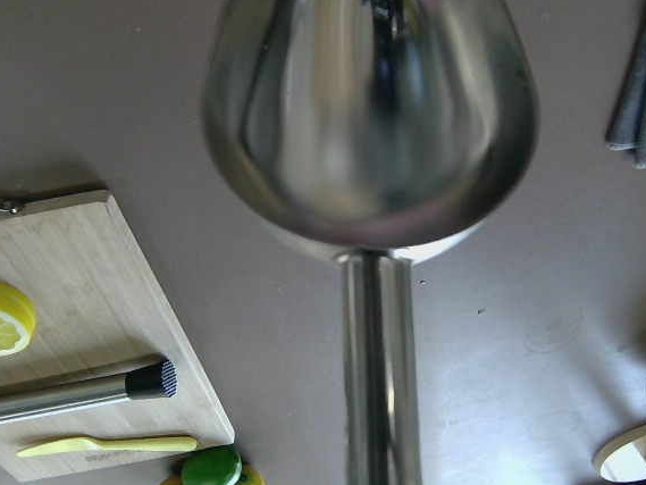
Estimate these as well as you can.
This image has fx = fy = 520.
Question: camera distance: the point at x=639, y=467 less than the point at x=74, y=64? Write 1 for yes and 0 for no.
Answer: 0

Question: Please tell me the depth of the point at x=366, y=443 as seen from the camera.
Answer: around 102 millimeters

Question: Give me the depth of the point at x=31, y=143.
Answer: around 343 millimeters

Question: Guess how far the point at x=293, y=41 is from the lens.
Answer: around 118 millimeters

Question: Depth reading at the point at x=122, y=261?
Answer: around 392 millimeters

Question: What's the depth of the point at x=485, y=309 in this frame?
Answer: around 495 millimeters

Question: how far between the point at x=366, y=443 and the point at x=639, y=467
Answer: around 817 millimeters

